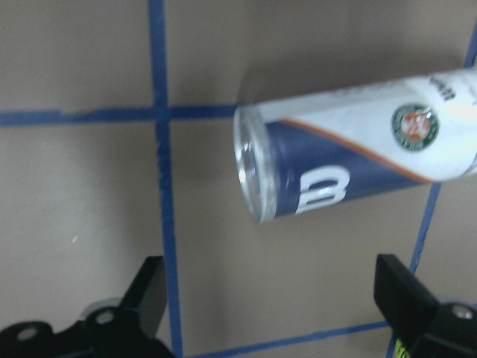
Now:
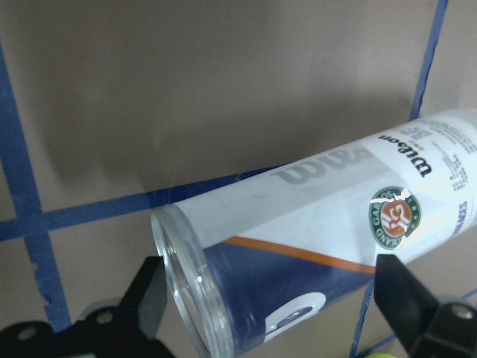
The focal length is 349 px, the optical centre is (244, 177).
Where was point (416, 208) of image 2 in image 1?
[434, 122]
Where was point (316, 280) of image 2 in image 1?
[342, 157]
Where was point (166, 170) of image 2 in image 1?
[248, 90]
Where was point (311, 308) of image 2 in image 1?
[337, 181]
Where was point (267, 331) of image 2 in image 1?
[302, 189]
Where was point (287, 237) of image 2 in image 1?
[323, 123]
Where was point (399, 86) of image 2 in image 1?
[449, 45]
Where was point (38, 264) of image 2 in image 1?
[160, 143]
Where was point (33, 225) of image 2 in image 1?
[161, 114]
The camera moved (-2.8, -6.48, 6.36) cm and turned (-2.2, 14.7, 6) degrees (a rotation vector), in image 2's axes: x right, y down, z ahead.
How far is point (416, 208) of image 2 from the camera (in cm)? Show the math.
In image 1: (434, 122)
Lens distortion: small
Corrected for the turn = (434, 122) rotated by (2.2, -14.7, -6) degrees = (325, 100)
Parallax in y = 100 − 208 = -108 px
Pixels from centre = 100 − 177 = -77 px
Depth = (focal length × move down − pixels from centre × move ahead) ÷ parallax = (349 × (-6.48) − (-77) × 6.36) ÷ (-108) = (-2261.52 − (-489.72)) ÷ (-108) = -1771.8 ÷ (-108) = 16.4 cm
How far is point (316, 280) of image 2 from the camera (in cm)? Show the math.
In image 1: (342, 157)
Lens distortion: small
Corrected for the turn = (342, 157) rotated by (2.2, -14.7, -6) degrees = (247, 139)
Parallax in y = 139 − 280 = -141 px
Pixels from centre = 139 − 177 = -38 px
Depth = (focal length × move down − pixels from centre × move ahead) ÷ parallax = (349 × (-6.48) − (-38) × 6.36) ÷ (-141) = (-2261.52 − (-241.68)) ÷ (-141) = -2019.84 ÷ (-141) = 14.3 cm
